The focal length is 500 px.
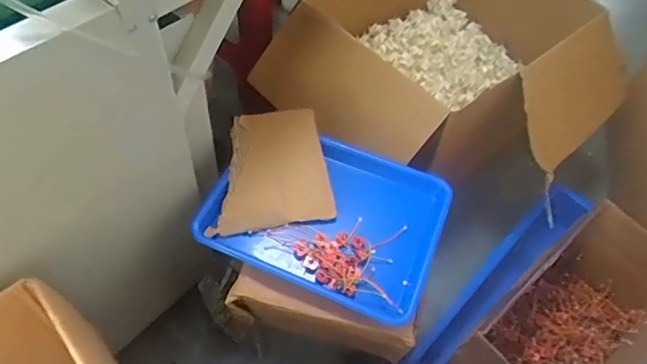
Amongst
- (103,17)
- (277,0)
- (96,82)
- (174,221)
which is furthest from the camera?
(277,0)

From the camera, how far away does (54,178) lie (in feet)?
2.38

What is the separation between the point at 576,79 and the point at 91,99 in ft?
3.88

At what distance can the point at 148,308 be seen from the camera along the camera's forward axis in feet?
2.85

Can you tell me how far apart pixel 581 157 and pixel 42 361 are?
1.29 meters

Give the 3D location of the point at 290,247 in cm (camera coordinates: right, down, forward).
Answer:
(-4.7, 9.4, 72.7)

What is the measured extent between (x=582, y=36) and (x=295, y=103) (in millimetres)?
696

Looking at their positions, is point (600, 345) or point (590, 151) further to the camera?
point (590, 151)

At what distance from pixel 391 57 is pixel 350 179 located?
1.806ft

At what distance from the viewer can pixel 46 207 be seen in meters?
0.73

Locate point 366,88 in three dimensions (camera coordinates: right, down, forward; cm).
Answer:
(7.7, -16.9, 91.1)

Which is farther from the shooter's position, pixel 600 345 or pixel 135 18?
pixel 600 345

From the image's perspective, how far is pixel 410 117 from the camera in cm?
92.2

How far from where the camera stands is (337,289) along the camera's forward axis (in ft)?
2.25

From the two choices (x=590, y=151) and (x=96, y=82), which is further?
(x=590, y=151)

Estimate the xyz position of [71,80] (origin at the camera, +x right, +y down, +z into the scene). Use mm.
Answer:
(-337, -136, 676)

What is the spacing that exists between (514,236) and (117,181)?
761 mm

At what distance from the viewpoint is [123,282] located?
82.5 centimetres

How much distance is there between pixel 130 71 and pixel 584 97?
1246mm

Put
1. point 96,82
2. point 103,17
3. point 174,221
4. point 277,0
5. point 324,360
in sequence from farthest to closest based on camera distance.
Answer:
1. point 277,0
2. point 324,360
3. point 174,221
4. point 96,82
5. point 103,17

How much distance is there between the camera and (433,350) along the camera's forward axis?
984mm

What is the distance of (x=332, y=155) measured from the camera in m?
0.81

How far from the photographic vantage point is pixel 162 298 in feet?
2.88
